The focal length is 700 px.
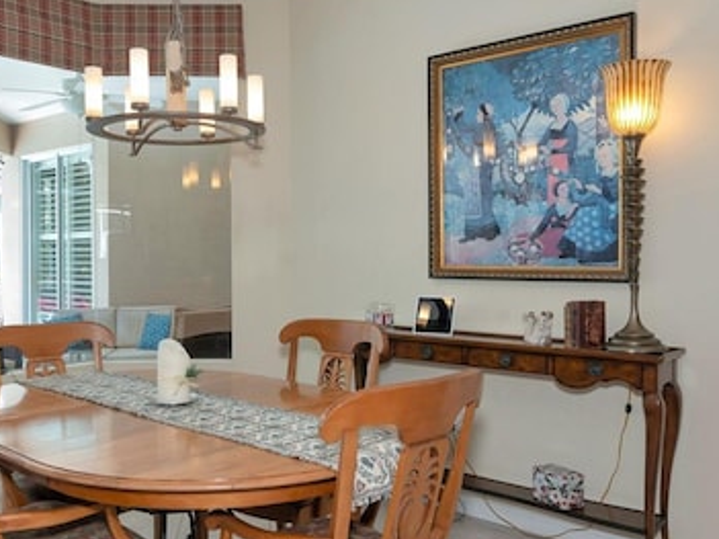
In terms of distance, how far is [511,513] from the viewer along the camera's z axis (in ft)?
11.0

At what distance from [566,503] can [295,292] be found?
72.2 inches

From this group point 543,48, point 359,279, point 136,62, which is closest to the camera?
point 136,62

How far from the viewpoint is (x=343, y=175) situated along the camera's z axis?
151 inches

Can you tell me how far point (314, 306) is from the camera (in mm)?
3956

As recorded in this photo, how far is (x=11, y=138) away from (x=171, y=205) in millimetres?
1108

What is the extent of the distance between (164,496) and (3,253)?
3.11 metres

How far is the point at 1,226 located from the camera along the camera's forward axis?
4041 millimetres

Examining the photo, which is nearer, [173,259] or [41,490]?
[41,490]

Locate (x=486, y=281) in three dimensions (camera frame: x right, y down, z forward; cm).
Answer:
(58, 6, 334)

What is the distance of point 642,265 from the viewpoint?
9.71 feet

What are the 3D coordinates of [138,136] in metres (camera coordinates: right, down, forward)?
(-0.80, -0.48, 2.42)

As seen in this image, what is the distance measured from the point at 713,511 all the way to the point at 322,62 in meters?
2.79

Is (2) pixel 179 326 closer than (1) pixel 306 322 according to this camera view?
No

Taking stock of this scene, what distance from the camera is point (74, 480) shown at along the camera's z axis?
151cm

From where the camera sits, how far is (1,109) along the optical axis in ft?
13.0

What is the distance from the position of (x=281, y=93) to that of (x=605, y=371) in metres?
2.33

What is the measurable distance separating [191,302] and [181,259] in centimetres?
27

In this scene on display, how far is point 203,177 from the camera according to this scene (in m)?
4.08

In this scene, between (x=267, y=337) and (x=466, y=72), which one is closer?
(x=466, y=72)

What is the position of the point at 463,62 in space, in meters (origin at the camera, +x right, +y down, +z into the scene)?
(0.48, -0.98, 3.36)

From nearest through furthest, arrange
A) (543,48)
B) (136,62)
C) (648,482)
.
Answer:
(136,62)
(648,482)
(543,48)

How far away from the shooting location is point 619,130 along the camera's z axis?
9.12ft
